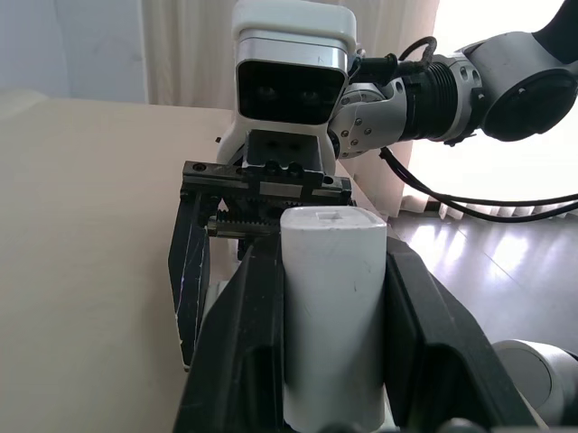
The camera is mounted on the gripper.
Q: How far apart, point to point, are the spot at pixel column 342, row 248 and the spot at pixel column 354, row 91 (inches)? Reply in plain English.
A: The distance of the spot at pixel column 342, row 248 from the spot at pixel column 354, row 91 is about 7.7 inches.
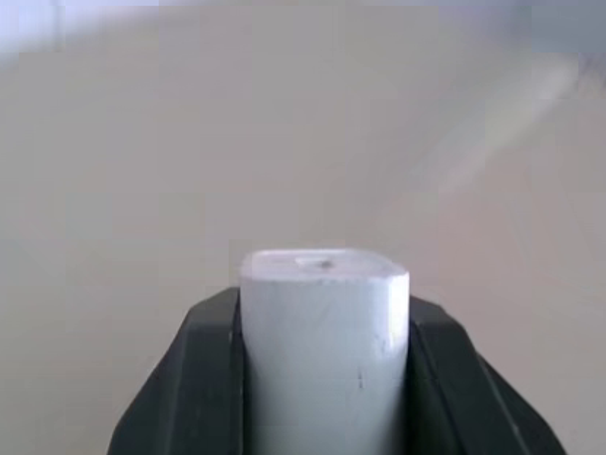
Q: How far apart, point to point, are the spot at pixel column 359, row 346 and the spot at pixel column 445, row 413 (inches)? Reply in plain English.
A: The distance of the spot at pixel column 359, row 346 from the spot at pixel column 445, row 413 is about 0.5 inches.
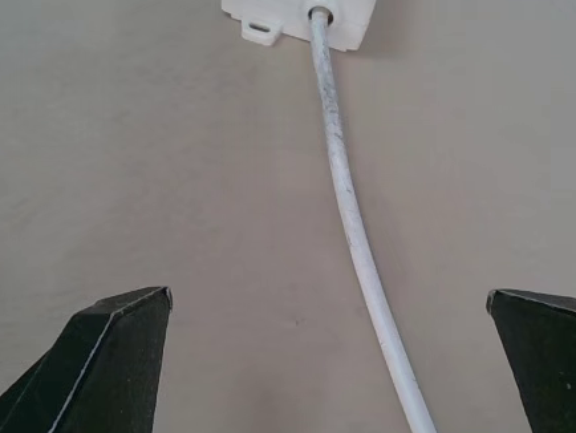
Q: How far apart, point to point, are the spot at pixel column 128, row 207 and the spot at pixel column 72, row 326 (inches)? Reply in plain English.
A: The distance of the spot at pixel column 128, row 207 from the spot at pixel column 72, row 326 is about 3.4 inches.
